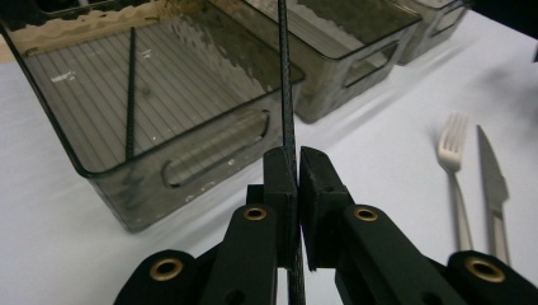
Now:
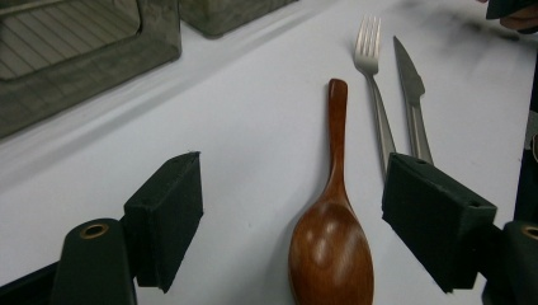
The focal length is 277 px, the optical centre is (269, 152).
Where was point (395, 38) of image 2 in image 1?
[479, 128]
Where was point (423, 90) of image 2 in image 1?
[506, 195]
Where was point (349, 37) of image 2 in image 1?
[433, 125]
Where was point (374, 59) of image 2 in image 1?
[458, 155]
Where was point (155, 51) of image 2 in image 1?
[268, 145]
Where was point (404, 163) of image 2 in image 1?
on the gripper
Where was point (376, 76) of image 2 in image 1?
[458, 175]
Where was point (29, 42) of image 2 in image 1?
[170, 123]
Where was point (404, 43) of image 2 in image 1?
[488, 135]
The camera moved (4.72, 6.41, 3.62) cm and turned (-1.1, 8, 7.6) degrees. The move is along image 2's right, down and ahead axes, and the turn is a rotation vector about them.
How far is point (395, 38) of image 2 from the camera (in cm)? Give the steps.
In image 1: (479, 128)
Lens distortion: small
With the camera's turn undone = (479, 128) rotated by (1.1, -8, -7.6) degrees = (419, 102)
Parallax in y = 102 - 38 = 64 px
Pixels from centre = 102 - 152 = -50 px
Depth = (focal length × move down - pixels from centre × move ahead) / parallax = (277 × 6.41 - (-50) × 3.62) / 64 = (1775.57 - (-181)) / 64 = 1956.57 / 64 = 30.6 cm
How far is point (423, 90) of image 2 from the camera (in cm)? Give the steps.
In image 1: (506, 195)
Lens distortion: small
With the camera's turn undone = (506, 195) rotated by (1.1, -8, -7.6) degrees = (448, 159)
Parallax in y = 159 - 90 = 69 px
Pixels from centre = 159 - 152 = 7 px
Depth = (focal length × move down - pixels from centre × move ahead) / parallax = (277 × 6.41 - 7 × 3.62) / 69 = (1775.57 - 25.34) / 69 = 1750.23 / 69 = 25.4 cm
